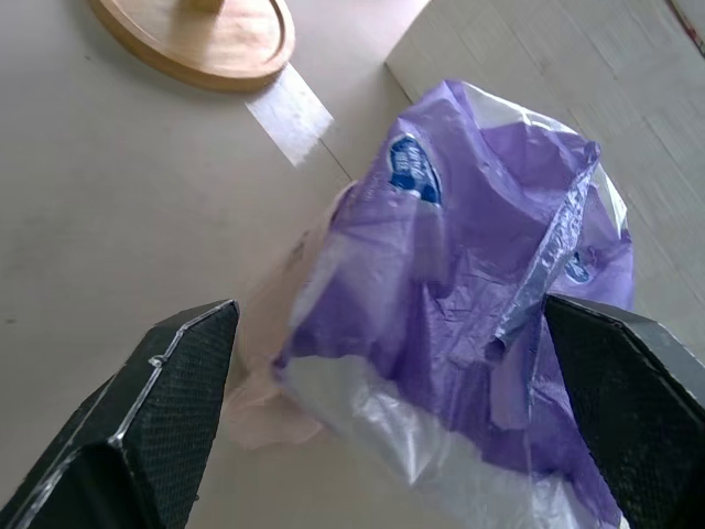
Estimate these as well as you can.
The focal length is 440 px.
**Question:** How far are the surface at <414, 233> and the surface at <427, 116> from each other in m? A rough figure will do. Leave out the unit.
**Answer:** 0.04

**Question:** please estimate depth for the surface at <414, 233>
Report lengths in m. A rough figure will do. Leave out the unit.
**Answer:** 0.11

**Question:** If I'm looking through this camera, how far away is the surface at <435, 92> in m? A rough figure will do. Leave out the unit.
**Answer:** 0.13

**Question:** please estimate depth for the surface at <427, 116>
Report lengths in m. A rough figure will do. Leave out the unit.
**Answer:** 0.12

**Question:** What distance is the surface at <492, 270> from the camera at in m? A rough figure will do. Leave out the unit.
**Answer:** 0.11

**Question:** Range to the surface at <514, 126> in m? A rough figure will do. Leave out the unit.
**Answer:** 0.13

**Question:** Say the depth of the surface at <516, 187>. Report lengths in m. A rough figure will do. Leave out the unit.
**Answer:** 0.12

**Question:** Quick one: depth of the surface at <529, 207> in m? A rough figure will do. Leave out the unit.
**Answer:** 0.12

